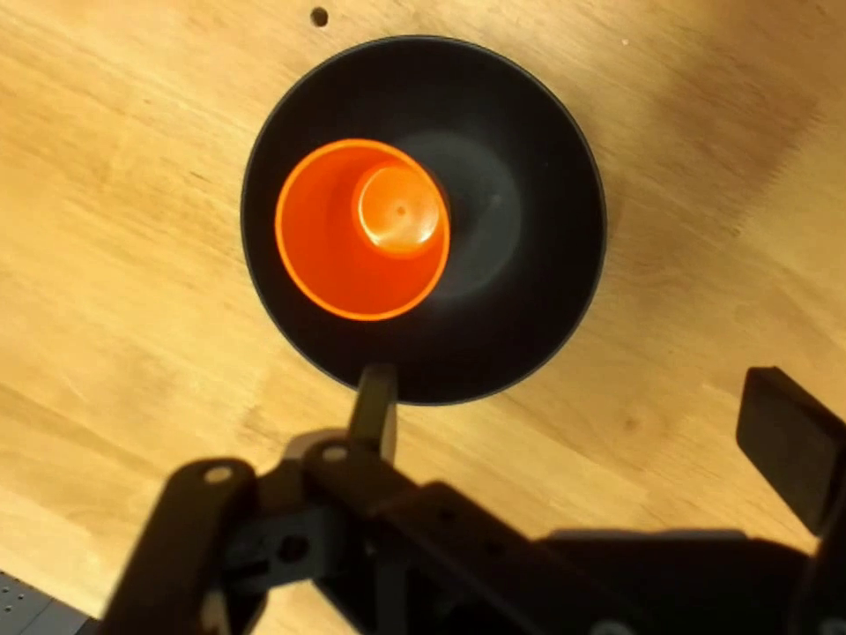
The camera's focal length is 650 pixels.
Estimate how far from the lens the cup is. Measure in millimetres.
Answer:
331mm.
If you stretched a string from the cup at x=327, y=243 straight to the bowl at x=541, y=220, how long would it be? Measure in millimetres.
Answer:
112mm.
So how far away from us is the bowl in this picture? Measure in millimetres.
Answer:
341mm.
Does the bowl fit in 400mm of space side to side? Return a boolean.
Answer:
True
